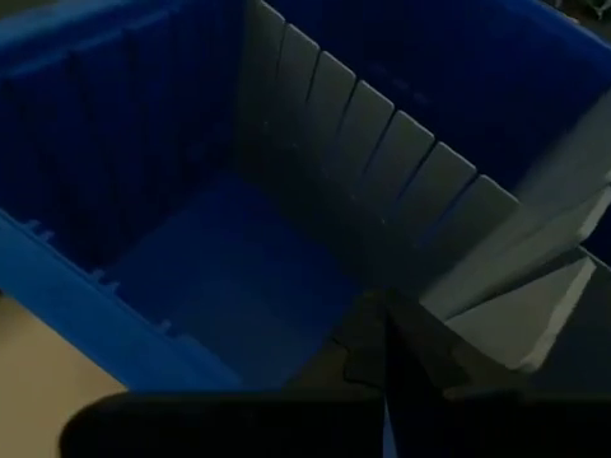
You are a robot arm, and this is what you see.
Q: distance between pixel (144, 272) and pixel (131, 244) in centimeters? Round it. -> Around 3 centimeters, point to point.
Estimate the distance from the camera to pixel (452, 339). (Unit: centimeters) Round it. -> About 7 centimeters.
In this picture, how far from the camera is pixel (85, 41) in centimeters? Round it. -> Around 23 centimeters.
dist pixel (337, 365) to pixel (452, 339) in centimeters? Round it. -> Somewhere around 2 centimeters.
Depth estimate for pixel (252, 209), please. (Unit: centimeters) Round it. -> 39 centimeters or so.
What is the depth value of pixel (144, 272) in centimeters? Round it. -> It's roughly 35 centimeters from the lens.
I'd like the distance from the camera to pixel (35, 84). (Unit: centimeters) Round it. -> It's about 22 centimeters away.
